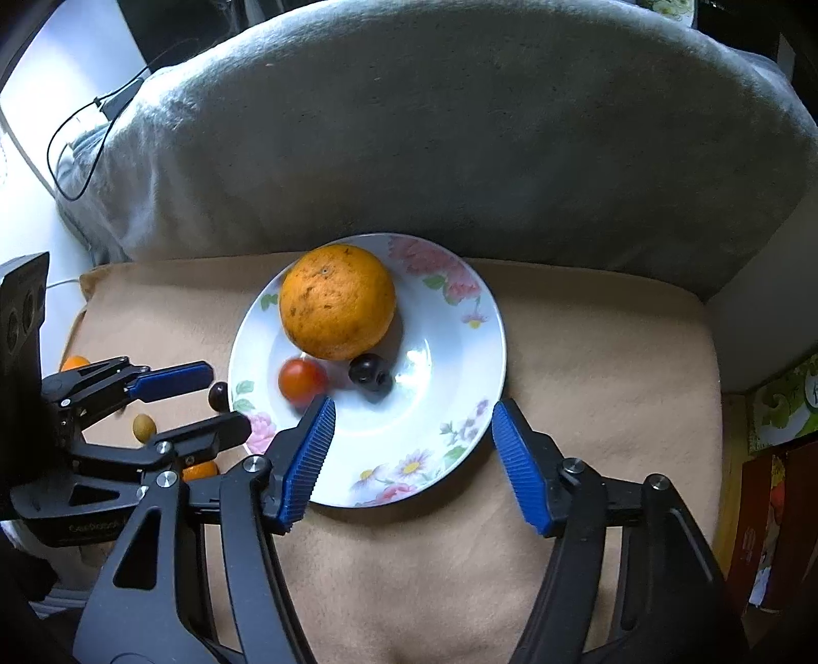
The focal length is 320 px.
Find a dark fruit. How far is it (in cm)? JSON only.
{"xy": [367, 370], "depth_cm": 18.0}
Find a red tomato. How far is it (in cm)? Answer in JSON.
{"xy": [302, 379], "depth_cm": 18.7}
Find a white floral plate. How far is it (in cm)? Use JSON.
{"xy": [399, 441], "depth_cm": 17.0}
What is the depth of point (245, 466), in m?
0.070
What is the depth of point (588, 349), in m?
0.180
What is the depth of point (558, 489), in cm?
6.7
